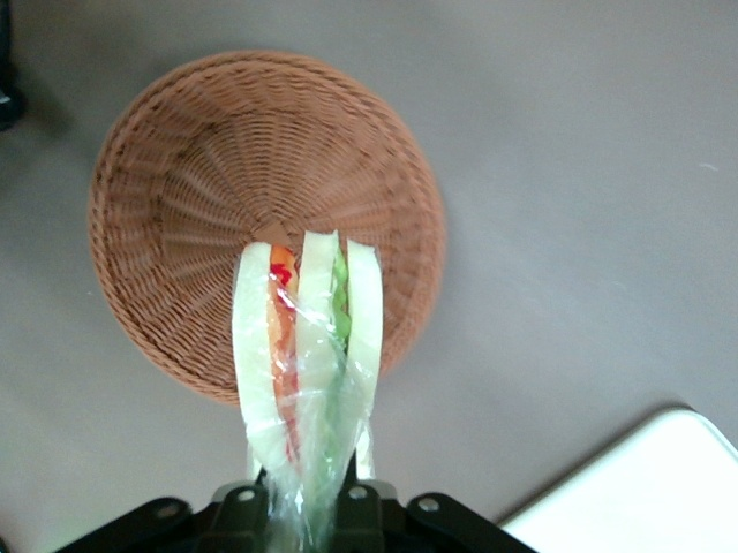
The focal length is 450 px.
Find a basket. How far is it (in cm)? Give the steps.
Position in the image: (247, 146)
Opposite edges: (94, 257), (434, 185)
Apparent span = √((434 − 94)² + (257 − 185)²) = 348 px
Physical span ≈ 28.9 cm
Depth = focal length × physical span ÷ apparent span = 450 × 28.9 ÷ 348 = 37.4 cm
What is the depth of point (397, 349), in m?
0.369
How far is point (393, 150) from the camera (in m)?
0.336
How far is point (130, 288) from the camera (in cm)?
39.1
